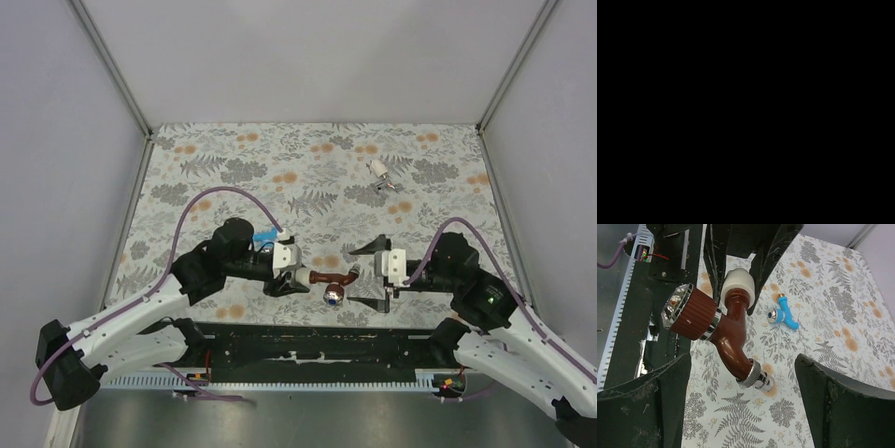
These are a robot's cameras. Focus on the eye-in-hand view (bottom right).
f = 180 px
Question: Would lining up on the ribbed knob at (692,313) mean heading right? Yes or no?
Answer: no

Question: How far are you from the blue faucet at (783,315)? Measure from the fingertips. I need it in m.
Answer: 0.345 m

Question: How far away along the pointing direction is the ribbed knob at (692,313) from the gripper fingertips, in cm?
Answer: 1.1 cm

